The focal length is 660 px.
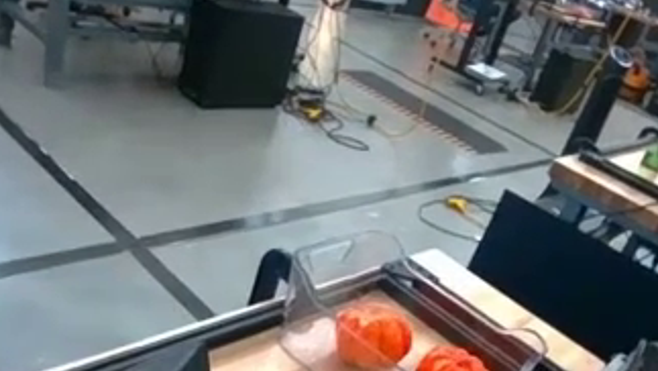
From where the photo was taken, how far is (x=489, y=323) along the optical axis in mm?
826

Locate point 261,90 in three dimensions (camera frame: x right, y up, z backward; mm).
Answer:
(-382, 541, -3970)

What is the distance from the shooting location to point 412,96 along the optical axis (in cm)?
534.1

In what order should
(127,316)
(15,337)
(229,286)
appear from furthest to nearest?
(229,286) > (127,316) > (15,337)

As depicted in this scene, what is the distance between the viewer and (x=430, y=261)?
3.248 feet

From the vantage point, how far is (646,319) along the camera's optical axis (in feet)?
5.276

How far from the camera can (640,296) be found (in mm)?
1618

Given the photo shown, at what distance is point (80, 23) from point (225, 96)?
2.770ft

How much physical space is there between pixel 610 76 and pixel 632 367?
2.652 m

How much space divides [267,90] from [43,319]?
2.326 metres

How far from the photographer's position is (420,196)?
3585mm

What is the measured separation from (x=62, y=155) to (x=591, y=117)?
7.949ft

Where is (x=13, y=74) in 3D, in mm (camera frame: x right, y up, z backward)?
(-1578, 546, -3498)

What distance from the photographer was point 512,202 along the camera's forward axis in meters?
1.891

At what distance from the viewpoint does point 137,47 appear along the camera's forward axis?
4.410m

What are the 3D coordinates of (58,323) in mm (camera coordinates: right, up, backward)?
(-782, -401, -1928)

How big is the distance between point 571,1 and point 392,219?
3.146 m

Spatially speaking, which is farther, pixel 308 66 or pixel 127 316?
pixel 308 66

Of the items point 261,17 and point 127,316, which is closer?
point 127,316

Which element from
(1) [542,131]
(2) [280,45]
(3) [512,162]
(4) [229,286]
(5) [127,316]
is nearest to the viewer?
(5) [127,316]

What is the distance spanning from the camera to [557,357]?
841 millimetres

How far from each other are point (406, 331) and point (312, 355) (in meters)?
0.105

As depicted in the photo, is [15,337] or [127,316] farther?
[127,316]
